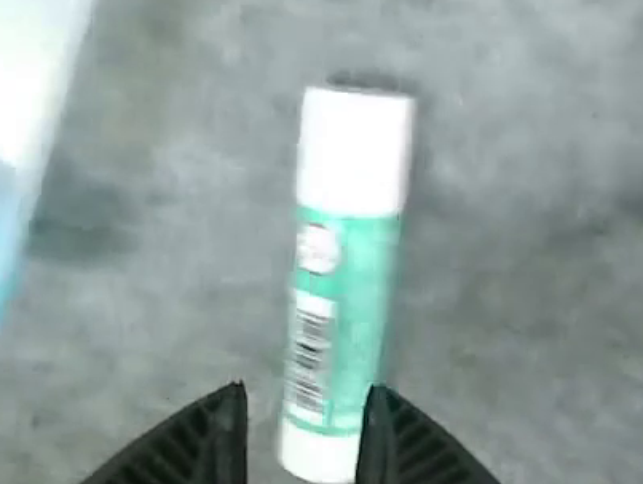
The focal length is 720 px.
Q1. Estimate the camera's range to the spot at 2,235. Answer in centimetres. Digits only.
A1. 15.5

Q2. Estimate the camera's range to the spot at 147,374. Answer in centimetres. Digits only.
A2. 16.6

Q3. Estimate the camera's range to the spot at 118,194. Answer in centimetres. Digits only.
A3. 15.3

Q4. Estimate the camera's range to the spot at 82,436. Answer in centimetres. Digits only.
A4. 17.1

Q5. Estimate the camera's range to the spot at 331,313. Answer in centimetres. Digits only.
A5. 14.5

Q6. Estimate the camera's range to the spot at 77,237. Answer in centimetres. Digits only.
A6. 15.6

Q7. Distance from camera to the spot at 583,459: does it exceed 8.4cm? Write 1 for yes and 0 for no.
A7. 1

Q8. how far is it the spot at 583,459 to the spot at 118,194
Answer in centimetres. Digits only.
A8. 12.8

